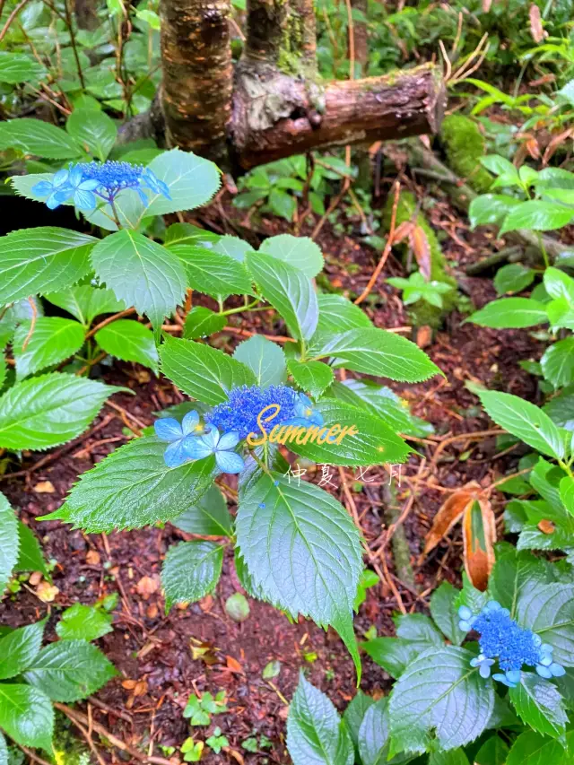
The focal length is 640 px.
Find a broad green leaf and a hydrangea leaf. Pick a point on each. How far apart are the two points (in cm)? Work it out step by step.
Broad green leaf: pixel (300, 550), depth ≈ 45.2 cm
Hydrangea leaf: pixel (134, 490), depth ≈ 45.8 cm
Offset across the image ≈ 12.5 cm
Depth offset = 45.8 - 45.2 = 0.6 cm
Distance = √(offset across the image² + depth offset²) = √(12.5² + 0.6²) = 12.5 cm
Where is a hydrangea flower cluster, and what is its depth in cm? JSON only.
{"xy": [230, 424], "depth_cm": 46.4}
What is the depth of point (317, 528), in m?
0.462
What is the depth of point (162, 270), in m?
0.511
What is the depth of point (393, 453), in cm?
46.9
